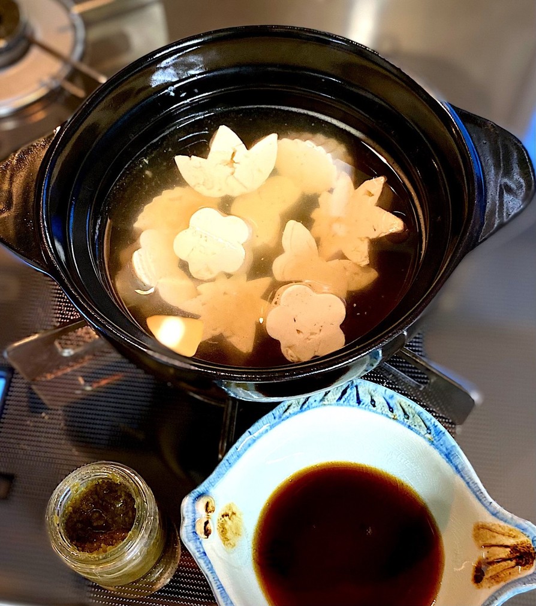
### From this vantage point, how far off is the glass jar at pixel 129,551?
The glass jar at pixel 129,551 has a depth from the camera of 42.3 cm.

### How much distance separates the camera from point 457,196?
The estimated depth of point 457,196 from the camera is 43.2 cm.

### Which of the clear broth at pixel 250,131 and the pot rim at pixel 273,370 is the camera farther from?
Between the clear broth at pixel 250,131 and the pot rim at pixel 273,370, the one lying at greater depth is the clear broth.

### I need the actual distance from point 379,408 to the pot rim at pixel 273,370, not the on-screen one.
The real-world distance between point 379,408 and the pot rim at pixel 273,370 is approximately 7.7 cm.

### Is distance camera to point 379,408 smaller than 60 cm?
Yes

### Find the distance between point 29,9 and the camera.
The distance from the camera to point 29,9 is 61.1 cm.

